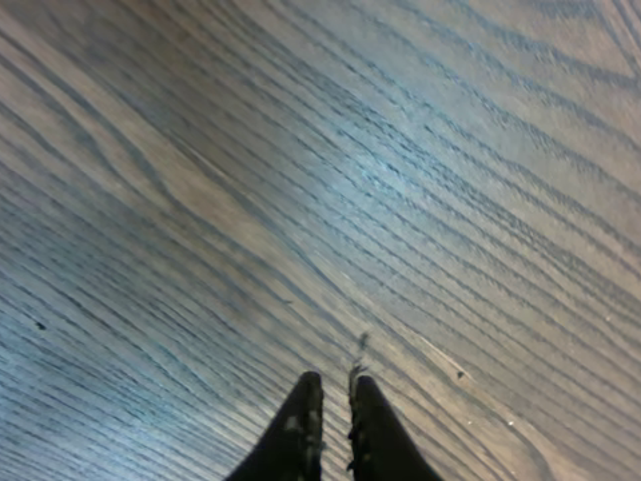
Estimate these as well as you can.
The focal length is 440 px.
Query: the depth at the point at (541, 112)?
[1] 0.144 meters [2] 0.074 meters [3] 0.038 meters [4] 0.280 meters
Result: [1]
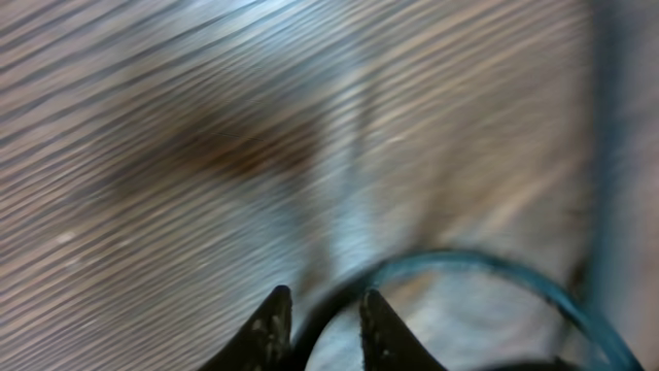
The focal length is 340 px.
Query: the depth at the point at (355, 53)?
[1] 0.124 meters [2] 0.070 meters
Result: [1]
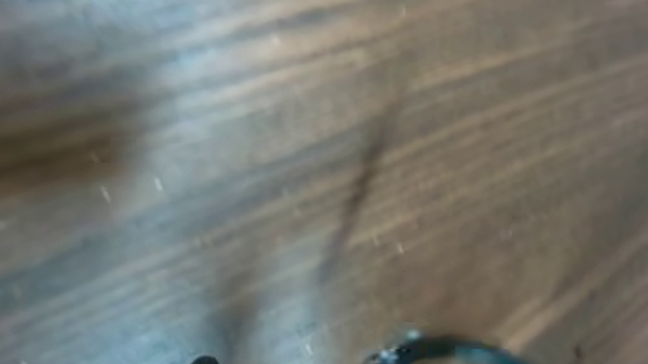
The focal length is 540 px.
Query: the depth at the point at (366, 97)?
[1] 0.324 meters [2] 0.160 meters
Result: [2]
